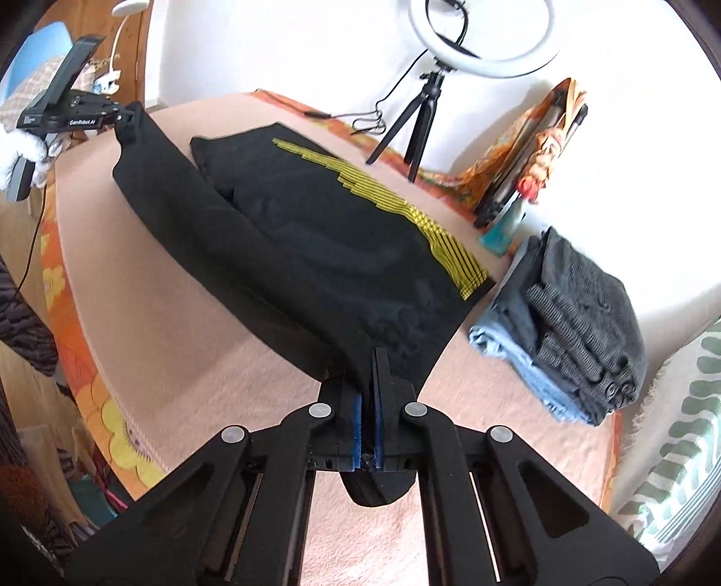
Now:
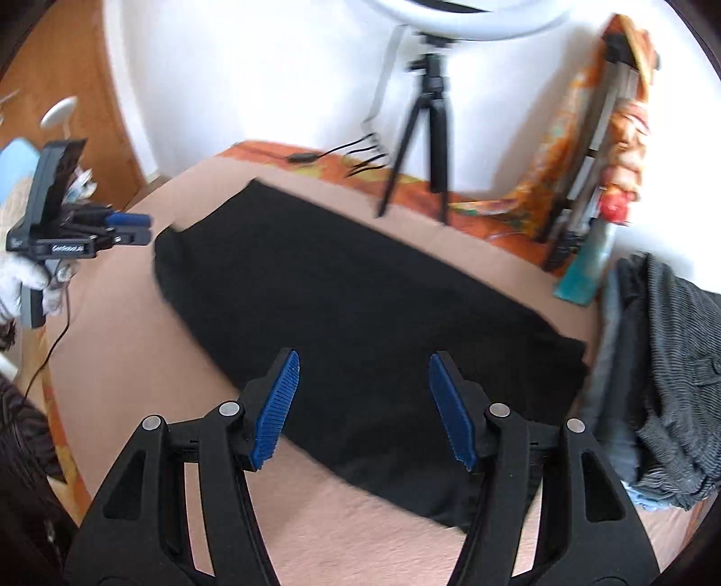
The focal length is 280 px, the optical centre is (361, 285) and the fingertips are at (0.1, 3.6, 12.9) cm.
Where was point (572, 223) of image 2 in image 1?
[499, 198]
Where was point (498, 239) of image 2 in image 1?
[447, 200]
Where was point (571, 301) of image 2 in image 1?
[490, 249]
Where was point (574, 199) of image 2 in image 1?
[503, 183]
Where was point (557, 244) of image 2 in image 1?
[486, 209]
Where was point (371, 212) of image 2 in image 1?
[364, 161]
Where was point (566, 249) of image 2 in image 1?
[491, 214]
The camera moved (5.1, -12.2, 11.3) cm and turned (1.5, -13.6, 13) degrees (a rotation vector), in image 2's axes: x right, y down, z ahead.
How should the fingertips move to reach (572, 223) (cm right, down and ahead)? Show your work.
Match in image 1: (499, 198)
Lens distortion: too large to triangulate
Depth ≈ 22.2 cm
Right of the camera ≈ 21.9 cm
Down from the camera ≈ -6.4 cm
From the fingertips = (right, down, depth) - fingertips = (21.9, -6.4, 22.2) - (0.1, 3.6, 12.9) = (21.8, -10.0, 9.3) cm
Between the fingers? no
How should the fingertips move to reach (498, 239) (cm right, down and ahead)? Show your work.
Match in image 1: (447, 200)
Lens distortion: too large to triangulate
Depth ≈ 31.5 cm
Right of the camera ≈ 17.1 cm
Down from the camera ≈ -5.8 cm
From the fingertips = (right, down, depth) - fingertips = (17.1, -5.8, 31.5) - (0.1, 3.6, 12.9) = (17.0, -9.4, 18.6) cm
Between the fingers? no
